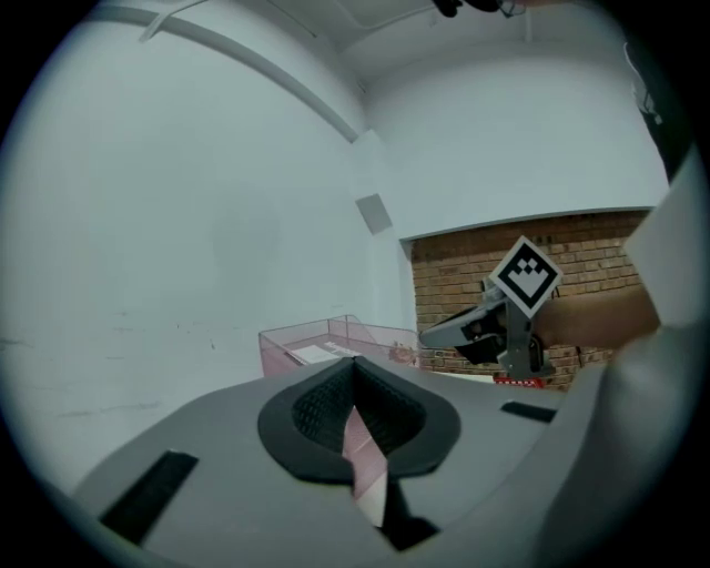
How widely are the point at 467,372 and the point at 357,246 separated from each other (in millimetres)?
974

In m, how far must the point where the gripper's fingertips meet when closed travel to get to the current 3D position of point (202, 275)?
0.416

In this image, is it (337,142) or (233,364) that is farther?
(337,142)

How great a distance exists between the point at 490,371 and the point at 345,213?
1187 millimetres

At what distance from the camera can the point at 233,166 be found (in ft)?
1.183

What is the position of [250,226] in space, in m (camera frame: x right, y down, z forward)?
(-0.291, -0.154, 0.413)

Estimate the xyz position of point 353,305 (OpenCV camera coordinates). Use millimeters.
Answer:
(-3, 112, 775)

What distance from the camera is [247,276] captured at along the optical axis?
404 mm

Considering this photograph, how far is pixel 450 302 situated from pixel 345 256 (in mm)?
665

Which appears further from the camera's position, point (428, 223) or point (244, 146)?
point (428, 223)

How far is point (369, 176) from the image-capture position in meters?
0.821

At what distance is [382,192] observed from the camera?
81.5 cm

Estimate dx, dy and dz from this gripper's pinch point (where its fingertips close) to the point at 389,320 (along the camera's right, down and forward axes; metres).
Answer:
(0.191, 0.159, 0.790)

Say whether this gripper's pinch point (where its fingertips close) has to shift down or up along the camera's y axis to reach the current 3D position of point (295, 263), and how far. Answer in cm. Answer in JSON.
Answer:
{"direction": "up", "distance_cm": 11.5}

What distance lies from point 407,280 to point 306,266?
0.632 meters

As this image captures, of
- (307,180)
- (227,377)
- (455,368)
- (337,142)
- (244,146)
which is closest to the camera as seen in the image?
(227,377)

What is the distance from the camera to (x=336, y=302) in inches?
26.90

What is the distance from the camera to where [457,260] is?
0.875 m

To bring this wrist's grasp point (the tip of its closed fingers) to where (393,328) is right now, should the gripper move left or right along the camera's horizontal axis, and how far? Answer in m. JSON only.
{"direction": "right", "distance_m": 0.084}

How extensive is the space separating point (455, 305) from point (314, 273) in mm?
802

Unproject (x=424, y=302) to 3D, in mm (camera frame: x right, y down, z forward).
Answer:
(438, 128, 990)

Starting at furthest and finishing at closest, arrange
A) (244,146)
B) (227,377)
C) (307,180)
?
(307,180), (244,146), (227,377)

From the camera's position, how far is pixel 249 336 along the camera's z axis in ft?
1.277

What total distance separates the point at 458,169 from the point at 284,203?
884 mm

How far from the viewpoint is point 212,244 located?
13.00 inches

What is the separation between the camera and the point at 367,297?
877 millimetres
